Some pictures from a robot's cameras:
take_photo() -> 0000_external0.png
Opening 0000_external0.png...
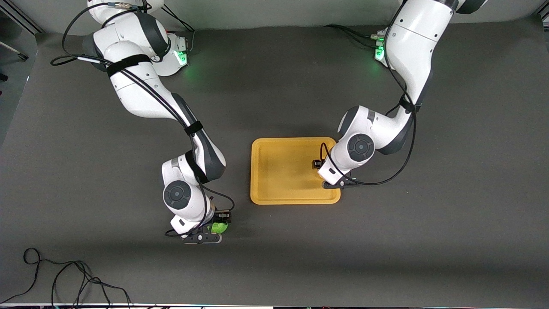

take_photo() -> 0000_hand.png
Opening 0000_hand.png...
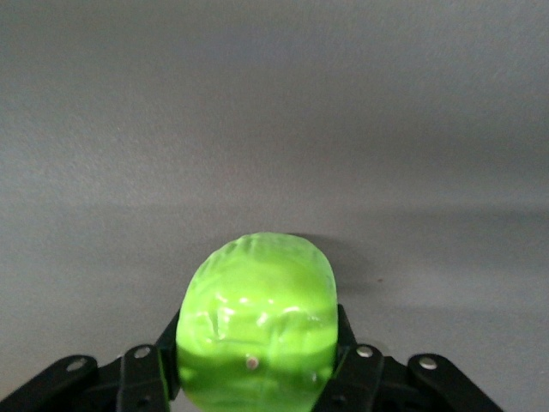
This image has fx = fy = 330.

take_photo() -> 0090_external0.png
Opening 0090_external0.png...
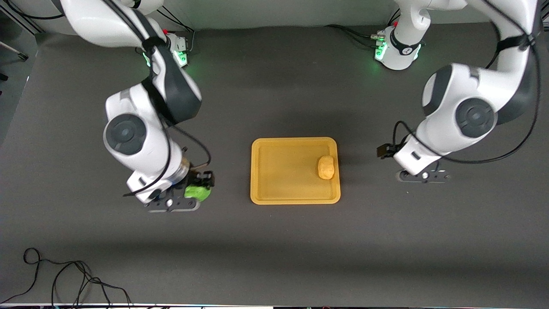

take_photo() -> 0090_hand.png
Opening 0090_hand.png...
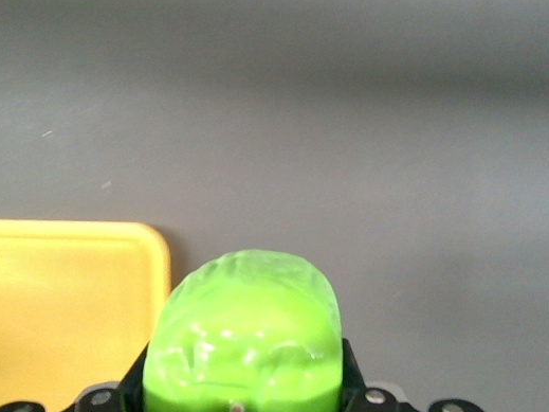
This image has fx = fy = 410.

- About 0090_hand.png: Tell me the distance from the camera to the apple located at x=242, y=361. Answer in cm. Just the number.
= 10.8
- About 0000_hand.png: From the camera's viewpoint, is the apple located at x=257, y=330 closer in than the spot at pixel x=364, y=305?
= yes
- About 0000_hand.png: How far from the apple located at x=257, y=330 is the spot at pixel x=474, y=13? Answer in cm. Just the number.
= 18.2
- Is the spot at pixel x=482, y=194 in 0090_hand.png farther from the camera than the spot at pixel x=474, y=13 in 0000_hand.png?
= yes
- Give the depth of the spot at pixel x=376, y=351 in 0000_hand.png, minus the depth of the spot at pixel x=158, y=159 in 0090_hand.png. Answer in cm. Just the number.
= -31.2
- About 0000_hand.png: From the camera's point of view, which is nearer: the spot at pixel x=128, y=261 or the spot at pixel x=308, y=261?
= spot at pixel x=308, y=261
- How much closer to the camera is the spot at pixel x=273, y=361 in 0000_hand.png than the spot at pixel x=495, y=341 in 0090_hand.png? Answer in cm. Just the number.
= 33.5
